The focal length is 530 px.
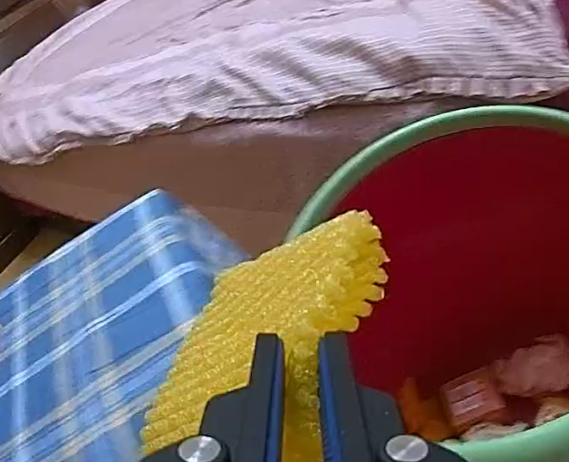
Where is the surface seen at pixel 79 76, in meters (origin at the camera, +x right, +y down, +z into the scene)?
(-0.614, -0.456, 1.446)

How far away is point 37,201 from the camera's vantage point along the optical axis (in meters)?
1.68

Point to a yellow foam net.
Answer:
[273, 314]

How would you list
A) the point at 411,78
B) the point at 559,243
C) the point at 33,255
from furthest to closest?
the point at 33,255
the point at 411,78
the point at 559,243

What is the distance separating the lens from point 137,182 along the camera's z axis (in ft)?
3.78

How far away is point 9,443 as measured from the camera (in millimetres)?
320

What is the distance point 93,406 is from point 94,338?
0.220 feet

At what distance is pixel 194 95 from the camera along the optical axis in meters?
0.94

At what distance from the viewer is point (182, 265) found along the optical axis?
401 mm

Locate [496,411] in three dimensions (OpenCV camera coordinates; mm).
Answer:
(170, 148, 386)

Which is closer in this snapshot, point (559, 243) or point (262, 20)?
point (559, 243)

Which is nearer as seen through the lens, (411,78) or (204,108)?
(411,78)

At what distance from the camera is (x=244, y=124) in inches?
32.86

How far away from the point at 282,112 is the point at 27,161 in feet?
3.37

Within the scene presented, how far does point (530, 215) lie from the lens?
0.35 metres

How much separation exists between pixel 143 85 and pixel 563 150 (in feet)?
3.17

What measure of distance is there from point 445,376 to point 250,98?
56.0 centimetres

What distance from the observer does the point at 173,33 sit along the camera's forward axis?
142.9cm
